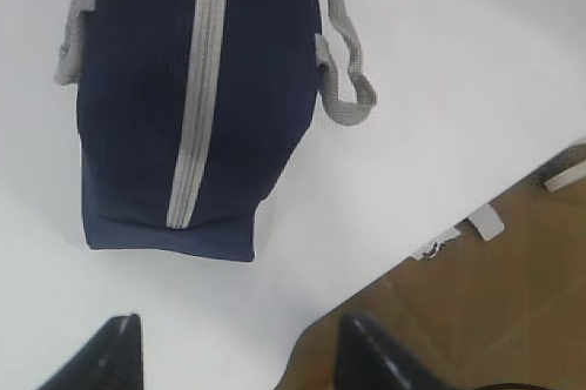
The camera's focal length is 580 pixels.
(1) How far is the zipper from me, looking through this camera? (Unit: mm)
Solution: It's 272 millimetres away.
(2) How far is the grey strap at (x=345, y=112) from me, looking through this camera? (Unit: mm)
Solution: It's 384 millimetres away.
(3) Lateral offset direction of the grey strap at (x=345, y=112) relative to the TCP: left or right?
Solution: The answer is right.
(4) Is the zipper on the gripper's right or left side?
Solution: Left, I think.
